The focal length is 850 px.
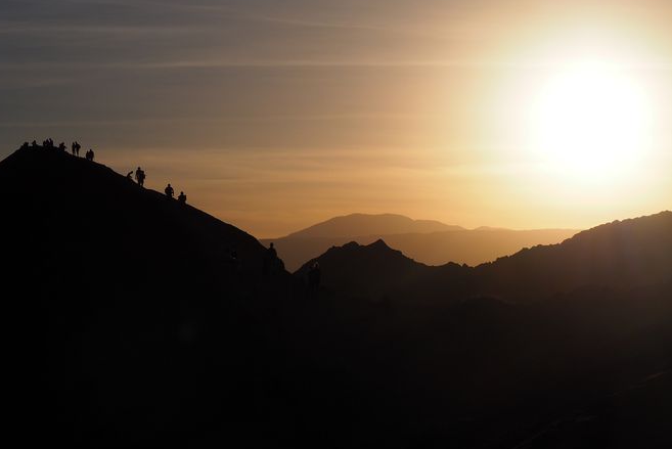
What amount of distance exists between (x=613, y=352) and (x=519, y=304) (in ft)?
44.6

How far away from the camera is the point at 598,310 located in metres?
50.7

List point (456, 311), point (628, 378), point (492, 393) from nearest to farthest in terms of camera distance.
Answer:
point (628, 378) < point (492, 393) < point (456, 311)

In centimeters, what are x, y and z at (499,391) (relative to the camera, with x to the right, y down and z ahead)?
(856, 872, 4433)

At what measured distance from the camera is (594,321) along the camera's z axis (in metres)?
49.2

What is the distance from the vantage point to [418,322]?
53820mm

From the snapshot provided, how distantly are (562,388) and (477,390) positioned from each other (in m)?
6.02

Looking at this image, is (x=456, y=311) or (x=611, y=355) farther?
(x=456, y=311)

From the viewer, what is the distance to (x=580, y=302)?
2062 inches

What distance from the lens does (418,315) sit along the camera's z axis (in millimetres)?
54948

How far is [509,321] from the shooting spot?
51.9 metres

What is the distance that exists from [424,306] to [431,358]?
798cm

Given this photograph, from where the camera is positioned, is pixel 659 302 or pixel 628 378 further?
pixel 659 302

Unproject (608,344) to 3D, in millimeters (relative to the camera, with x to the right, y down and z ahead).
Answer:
(14367, 6319, 44787)

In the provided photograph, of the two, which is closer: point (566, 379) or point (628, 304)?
point (566, 379)

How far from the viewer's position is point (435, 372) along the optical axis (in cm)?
4871

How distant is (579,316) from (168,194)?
1188 inches

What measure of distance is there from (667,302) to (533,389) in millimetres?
12636

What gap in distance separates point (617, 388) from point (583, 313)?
49.4 feet

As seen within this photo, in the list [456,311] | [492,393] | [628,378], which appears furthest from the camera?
[456,311]

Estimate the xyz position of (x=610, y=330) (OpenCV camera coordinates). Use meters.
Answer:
(15.32, 5.95, 47.42)

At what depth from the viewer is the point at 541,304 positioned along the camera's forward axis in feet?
177

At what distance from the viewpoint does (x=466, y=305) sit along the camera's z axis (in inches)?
2155
